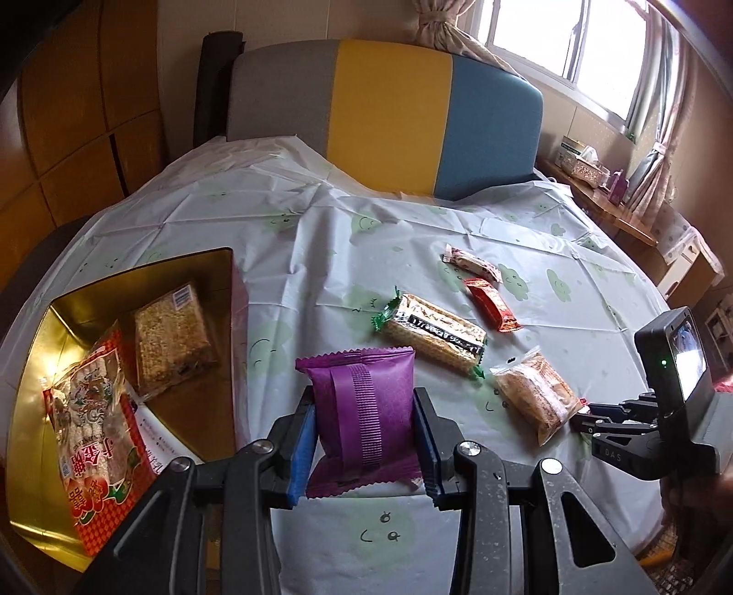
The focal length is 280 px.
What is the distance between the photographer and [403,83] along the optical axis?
2.133 feet

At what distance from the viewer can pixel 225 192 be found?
0.418 m

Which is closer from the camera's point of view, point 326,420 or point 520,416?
point 326,420

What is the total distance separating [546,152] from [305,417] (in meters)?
1.546

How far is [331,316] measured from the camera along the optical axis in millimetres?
258

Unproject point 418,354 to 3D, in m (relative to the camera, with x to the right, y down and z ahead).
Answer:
(0.049, 0.031, 0.246)

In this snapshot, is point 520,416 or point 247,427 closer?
point 247,427

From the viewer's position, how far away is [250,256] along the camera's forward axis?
307 millimetres

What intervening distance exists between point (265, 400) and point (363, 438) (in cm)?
14.0

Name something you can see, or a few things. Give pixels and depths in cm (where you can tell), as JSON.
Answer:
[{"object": "purple packet", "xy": [361, 407], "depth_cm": 9.5}, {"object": "red-printed bag", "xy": [93, 420]}, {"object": "gold-lined box", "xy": [32, 375]}, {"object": "rice-cake block", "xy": [171, 338], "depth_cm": 19.7}]

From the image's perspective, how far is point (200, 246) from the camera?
318mm

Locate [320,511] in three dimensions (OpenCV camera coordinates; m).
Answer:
(-0.029, 0.128, 0.155)

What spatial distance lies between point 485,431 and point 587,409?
0.412 feet

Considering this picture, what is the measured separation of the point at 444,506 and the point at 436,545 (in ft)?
0.436

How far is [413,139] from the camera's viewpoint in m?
0.773

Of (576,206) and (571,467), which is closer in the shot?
(571,467)

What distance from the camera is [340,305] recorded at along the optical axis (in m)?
0.268

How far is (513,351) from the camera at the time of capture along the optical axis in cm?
26.5
